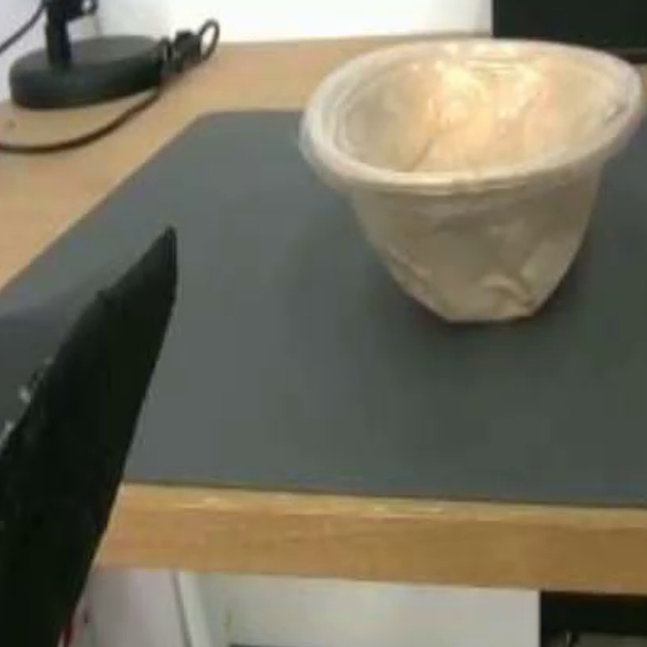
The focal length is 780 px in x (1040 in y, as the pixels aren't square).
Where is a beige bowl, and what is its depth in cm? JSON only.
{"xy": [480, 232], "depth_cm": 29.0}
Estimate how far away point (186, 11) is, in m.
0.903
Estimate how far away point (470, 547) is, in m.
0.259
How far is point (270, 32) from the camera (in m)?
0.896
